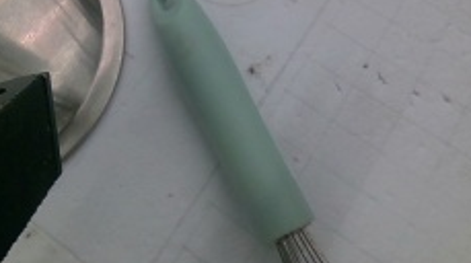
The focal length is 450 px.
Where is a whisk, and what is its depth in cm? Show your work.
Location: (264, 185)
Endpoints: (221, 162), (270, 136)
Apparent size = √((270 − 221)² + (162 − 136)²) = 55 px
Physical size ≈ 2.3 cm
Depth = focal length × physical size ÷ apparent size = 450 × 2.3 ÷ 55 = 18.8 cm
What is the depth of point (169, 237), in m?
0.177
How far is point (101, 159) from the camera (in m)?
0.188
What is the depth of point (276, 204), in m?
0.173
